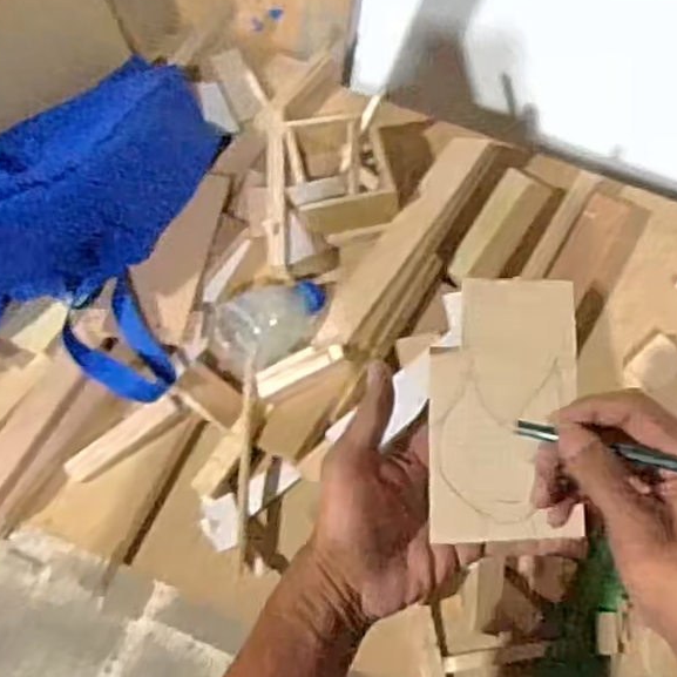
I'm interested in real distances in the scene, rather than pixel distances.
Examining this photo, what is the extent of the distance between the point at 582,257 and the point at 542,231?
0.150ft

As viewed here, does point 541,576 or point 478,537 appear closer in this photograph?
point 478,537

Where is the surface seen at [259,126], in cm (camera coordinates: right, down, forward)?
(-7.4, -22.1, 82.2)

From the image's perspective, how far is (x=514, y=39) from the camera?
1137 mm

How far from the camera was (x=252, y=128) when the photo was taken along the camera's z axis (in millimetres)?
823

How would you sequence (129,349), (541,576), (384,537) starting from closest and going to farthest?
1. (384,537)
2. (541,576)
3. (129,349)

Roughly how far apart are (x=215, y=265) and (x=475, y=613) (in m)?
0.395

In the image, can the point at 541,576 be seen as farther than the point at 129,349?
No

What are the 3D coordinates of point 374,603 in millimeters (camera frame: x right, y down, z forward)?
(24, 152, 446)

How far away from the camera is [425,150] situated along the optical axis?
829mm

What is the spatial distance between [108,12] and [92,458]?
1.434 feet

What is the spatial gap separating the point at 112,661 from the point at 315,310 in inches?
38.12

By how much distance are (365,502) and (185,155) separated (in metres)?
0.454

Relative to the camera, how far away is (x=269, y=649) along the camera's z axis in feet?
1.417

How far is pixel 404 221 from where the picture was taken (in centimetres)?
74.6

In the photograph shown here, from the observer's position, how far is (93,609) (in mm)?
1471

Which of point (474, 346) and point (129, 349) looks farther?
point (129, 349)

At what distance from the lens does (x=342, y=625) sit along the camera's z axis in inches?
17.25

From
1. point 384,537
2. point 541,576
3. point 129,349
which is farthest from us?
point 129,349

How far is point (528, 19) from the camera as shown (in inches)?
44.32

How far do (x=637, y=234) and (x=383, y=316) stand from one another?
282 mm

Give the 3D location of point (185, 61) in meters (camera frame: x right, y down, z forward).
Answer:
(-0.159, -0.306, 0.885)

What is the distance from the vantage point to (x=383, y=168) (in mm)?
761
